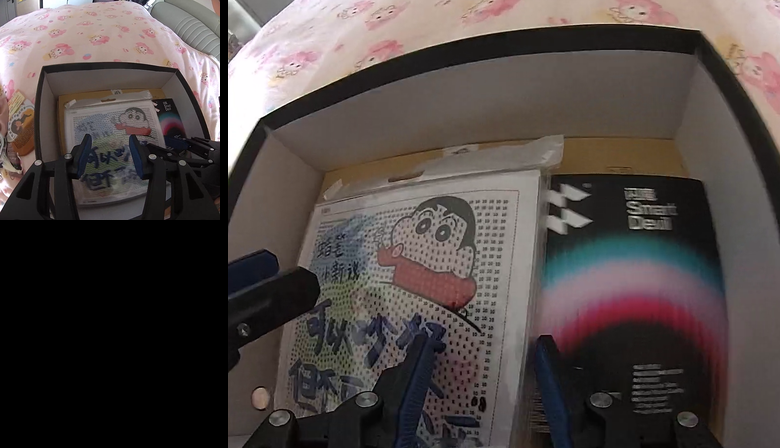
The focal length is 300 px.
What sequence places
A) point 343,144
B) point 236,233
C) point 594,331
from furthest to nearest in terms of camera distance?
point 343,144 → point 236,233 → point 594,331

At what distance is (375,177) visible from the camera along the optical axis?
0.206 m

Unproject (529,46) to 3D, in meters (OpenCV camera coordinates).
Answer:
(0.014, -0.089, 0.132)

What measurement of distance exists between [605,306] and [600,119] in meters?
0.114

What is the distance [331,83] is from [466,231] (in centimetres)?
12.6

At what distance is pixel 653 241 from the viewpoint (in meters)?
0.132

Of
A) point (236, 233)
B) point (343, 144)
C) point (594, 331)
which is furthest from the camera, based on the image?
point (343, 144)

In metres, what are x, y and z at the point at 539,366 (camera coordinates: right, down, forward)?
(0.013, 0.051, 0.099)

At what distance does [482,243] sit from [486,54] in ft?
0.315

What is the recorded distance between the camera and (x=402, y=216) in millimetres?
162

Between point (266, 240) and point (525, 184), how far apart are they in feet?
0.620

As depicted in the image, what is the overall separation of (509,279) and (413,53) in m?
0.125

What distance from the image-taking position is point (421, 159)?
0.675ft

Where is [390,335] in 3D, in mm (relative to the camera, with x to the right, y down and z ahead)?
(-56, 54, 135)

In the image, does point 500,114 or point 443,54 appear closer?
point 443,54

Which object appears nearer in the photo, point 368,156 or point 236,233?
point 236,233

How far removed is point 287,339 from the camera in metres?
0.157

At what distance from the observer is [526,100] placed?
165 millimetres

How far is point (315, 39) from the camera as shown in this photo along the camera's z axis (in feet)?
1.283

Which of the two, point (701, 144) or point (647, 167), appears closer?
point (701, 144)

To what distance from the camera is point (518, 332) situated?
11.5cm

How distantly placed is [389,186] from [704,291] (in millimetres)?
187

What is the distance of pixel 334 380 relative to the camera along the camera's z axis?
134 mm
